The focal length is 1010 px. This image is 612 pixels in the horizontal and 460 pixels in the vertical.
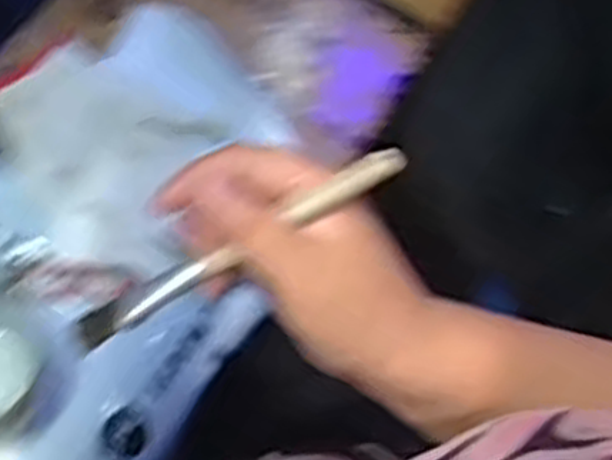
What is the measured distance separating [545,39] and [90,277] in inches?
17.41

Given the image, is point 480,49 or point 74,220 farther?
point 480,49

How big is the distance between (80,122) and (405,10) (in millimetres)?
283

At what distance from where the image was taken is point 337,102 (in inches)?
29.55

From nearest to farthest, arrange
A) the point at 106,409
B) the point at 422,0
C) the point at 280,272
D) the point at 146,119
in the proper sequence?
1. the point at 280,272
2. the point at 106,409
3. the point at 146,119
4. the point at 422,0

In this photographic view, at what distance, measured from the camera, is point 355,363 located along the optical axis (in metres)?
0.439

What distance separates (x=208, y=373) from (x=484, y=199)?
0.313 meters

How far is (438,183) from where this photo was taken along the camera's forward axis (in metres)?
0.852

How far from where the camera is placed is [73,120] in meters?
0.671

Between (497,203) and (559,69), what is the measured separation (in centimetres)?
12.1

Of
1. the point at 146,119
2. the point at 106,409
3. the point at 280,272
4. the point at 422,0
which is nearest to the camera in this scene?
the point at 280,272

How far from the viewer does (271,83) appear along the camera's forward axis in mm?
737

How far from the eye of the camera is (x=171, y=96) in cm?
68.0

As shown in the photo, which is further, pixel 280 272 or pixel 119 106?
pixel 119 106

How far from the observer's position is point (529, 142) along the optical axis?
84.4 centimetres

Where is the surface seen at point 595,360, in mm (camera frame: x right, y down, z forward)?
(129, 59, 473)

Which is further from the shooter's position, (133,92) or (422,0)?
(422,0)

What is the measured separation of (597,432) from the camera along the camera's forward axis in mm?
352

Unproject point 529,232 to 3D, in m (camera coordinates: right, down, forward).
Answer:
(0.180, 0.003, 0.856)

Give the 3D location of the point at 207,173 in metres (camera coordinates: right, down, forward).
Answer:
(-0.041, -0.023, 0.416)

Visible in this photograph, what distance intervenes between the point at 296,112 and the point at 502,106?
198mm

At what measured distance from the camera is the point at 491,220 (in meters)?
0.859

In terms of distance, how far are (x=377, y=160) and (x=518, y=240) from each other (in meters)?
0.467
